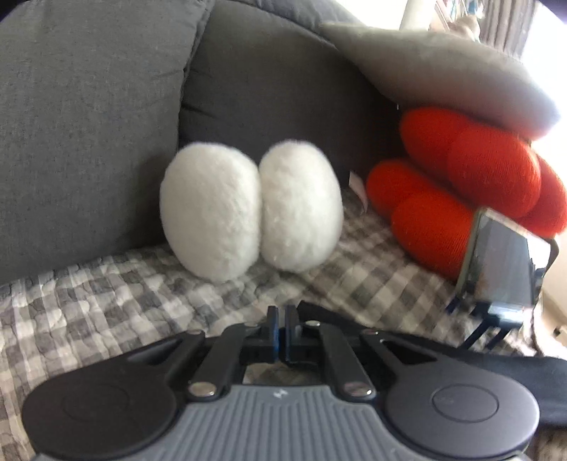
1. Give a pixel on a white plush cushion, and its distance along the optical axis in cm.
(248, 209), 18.0 cm
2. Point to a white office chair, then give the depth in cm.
I don't see any white office chair in this image.
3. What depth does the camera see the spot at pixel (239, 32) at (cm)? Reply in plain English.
Seen from the camera, the spot at pixel (239, 32) lies at a depth of 24.3 cm.
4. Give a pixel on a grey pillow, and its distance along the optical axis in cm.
(443, 71), 23.2 cm
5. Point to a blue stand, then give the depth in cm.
(482, 328), 19.6 cm
